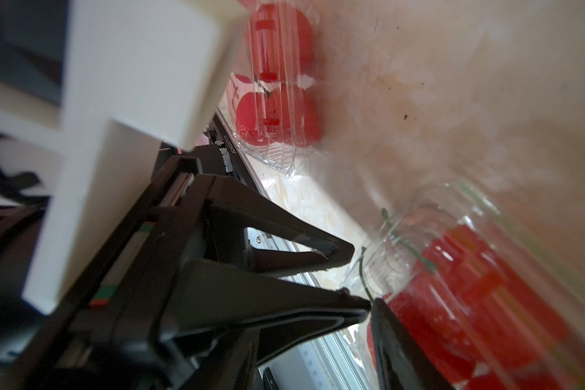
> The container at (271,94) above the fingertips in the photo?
yes
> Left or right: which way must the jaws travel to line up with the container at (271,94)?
left
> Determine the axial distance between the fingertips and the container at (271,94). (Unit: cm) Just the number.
7.9
